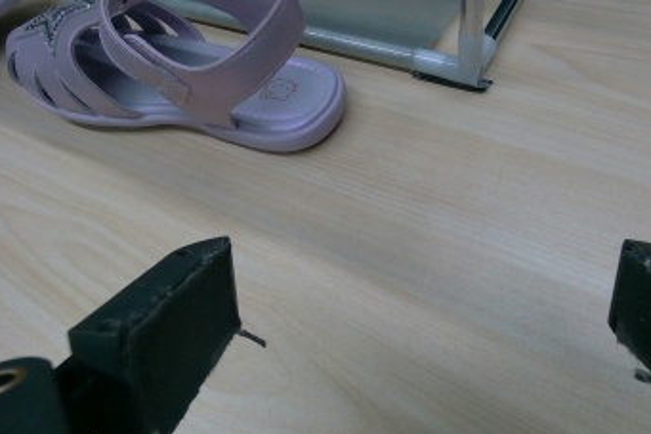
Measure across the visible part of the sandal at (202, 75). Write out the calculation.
True size ≈ 16.2 cm
Endpoints: (12, 75), (340, 75)
Apparent size = 340 − 12 = 328 px
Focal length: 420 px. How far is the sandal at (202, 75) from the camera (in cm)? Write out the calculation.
Depth = focal length × true size / apparent size = 420 × 16.2 / 328 = 20.7 cm
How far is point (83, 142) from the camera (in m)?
0.22
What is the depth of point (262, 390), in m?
0.14
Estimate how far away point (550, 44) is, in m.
0.21
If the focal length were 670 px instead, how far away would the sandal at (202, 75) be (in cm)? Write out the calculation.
Depth = focal length × true size / apparent size = 670 × 16.2 / 328 = 33.1 cm
